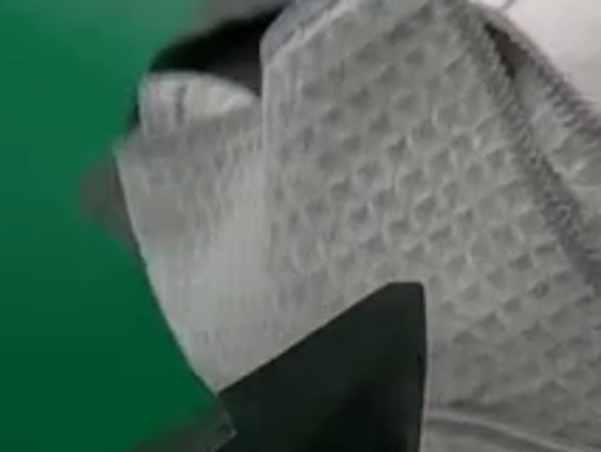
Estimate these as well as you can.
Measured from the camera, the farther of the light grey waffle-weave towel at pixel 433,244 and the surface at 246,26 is the surface at 246,26.
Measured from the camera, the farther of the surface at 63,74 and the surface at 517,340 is the surface at 63,74.
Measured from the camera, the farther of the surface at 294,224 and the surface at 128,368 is the surface at 128,368.
